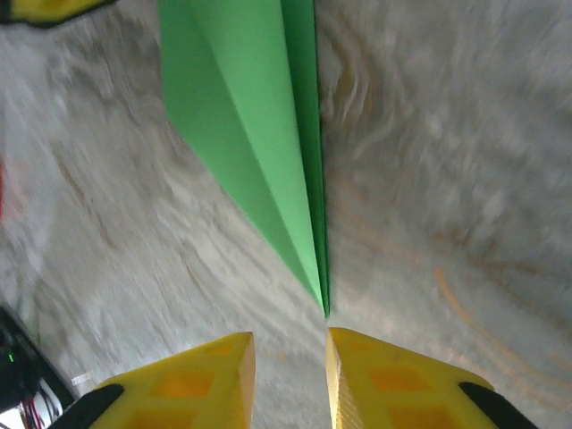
Prompt: Give the distance from the end effector fingertips to the paper plane near (259,134). Roughly is fine.
Response: Distance is 4 inches.

